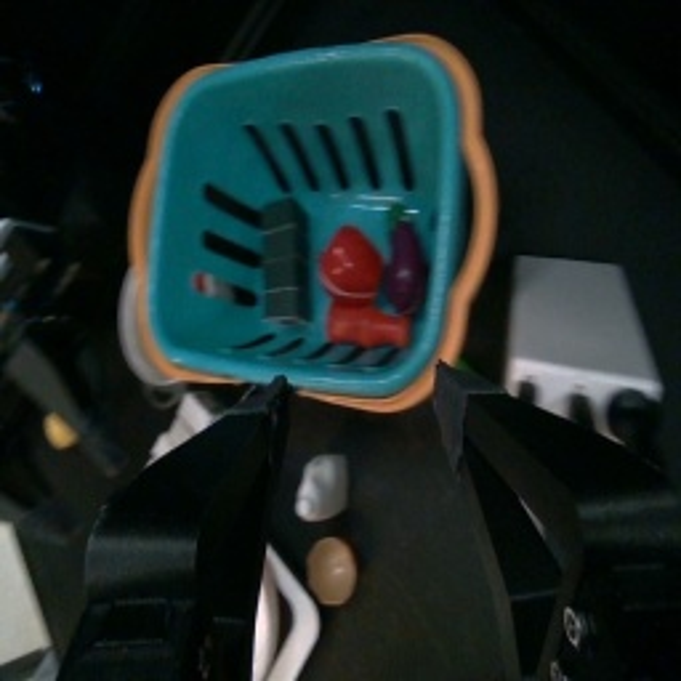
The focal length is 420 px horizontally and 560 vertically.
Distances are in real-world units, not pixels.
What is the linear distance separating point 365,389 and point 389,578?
0.172 m

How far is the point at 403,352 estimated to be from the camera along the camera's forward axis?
0.349 meters

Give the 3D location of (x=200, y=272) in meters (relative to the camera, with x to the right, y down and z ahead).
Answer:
(-0.128, -0.044, 0.377)

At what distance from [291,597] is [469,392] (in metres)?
0.310

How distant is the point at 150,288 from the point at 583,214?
355 millimetres

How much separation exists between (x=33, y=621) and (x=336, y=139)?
563mm

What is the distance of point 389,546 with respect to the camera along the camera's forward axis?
0.368 meters

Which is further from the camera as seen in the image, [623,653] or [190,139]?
[190,139]

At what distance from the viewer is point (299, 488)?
406 millimetres

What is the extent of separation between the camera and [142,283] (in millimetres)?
345

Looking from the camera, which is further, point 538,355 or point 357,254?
point 357,254

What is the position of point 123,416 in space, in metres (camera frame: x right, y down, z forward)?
(-0.258, 0.069, 0.490)

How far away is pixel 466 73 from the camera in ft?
0.866

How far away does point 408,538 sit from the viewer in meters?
0.363

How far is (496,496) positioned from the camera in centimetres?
11.5

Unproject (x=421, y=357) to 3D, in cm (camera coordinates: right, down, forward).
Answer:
(4.7, 0.9, 24.9)

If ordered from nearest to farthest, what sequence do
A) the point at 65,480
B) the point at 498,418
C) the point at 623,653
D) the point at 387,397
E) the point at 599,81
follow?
the point at 623,653 → the point at 498,418 → the point at 387,397 → the point at 599,81 → the point at 65,480

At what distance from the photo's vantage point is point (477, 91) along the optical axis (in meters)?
0.380

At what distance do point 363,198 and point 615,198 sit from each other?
21.1 cm

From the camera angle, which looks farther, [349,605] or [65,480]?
[65,480]

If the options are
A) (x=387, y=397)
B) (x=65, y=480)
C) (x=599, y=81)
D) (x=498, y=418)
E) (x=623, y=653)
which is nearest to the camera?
(x=623, y=653)

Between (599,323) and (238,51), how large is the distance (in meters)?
0.437

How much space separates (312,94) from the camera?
321 millimetres
